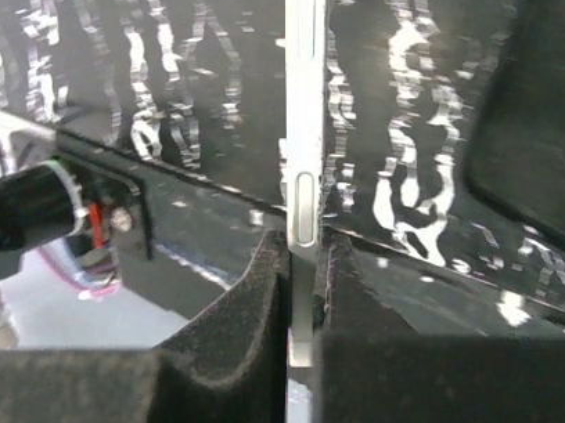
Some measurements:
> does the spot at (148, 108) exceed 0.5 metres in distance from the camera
No
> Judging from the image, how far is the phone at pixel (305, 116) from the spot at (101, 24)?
Approx. 0.340 metres
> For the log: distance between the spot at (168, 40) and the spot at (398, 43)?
Approx. 0.165 metres
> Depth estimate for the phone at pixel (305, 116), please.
Approx. 0.114 metres
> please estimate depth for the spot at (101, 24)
Approx. 0.411 metres
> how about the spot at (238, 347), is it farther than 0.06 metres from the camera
Yes
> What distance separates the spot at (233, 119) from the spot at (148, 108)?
Approx. 0.084 metres
